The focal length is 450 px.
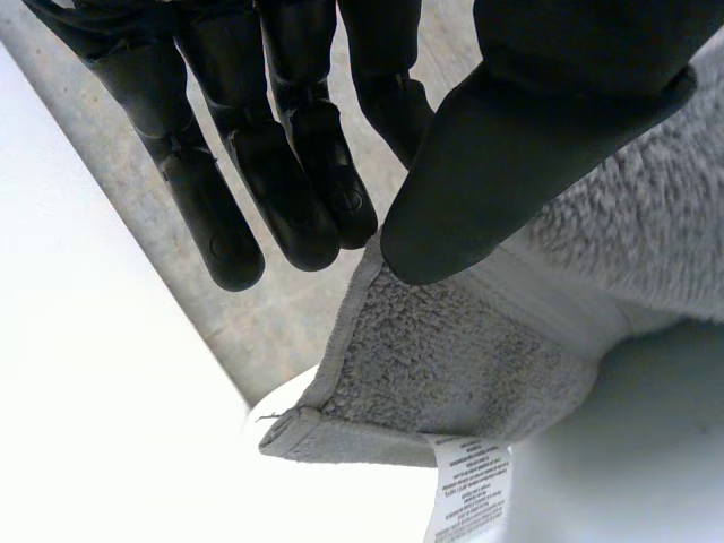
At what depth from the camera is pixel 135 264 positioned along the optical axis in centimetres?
67.1

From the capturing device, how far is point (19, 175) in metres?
0.540

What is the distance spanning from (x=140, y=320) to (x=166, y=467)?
205 mm

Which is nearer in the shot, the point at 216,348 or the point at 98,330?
the point at 98,330

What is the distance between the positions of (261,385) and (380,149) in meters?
0.444

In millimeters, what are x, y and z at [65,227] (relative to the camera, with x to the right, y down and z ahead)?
(-384, -61, 567)

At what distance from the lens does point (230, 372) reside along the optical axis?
0.757m

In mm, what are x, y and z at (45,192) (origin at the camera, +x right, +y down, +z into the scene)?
(-409, -106, 567)

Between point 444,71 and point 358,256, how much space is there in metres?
0.326

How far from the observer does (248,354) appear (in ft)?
2.481

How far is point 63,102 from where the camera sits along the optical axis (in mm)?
676

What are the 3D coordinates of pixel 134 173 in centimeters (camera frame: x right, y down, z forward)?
(-36.3, -16.1, 69.9)

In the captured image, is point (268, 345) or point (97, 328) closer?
point (97, 328)

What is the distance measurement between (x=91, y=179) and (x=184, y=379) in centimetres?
34.6

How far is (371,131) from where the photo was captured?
0.712 metres

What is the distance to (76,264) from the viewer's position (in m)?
0.553

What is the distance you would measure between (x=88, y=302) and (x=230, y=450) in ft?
0.927

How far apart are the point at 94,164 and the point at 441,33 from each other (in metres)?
0.584

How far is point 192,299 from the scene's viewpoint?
73.6 cm

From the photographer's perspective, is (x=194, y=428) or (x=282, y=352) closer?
(x=194, y=428)

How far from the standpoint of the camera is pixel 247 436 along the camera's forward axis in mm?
669
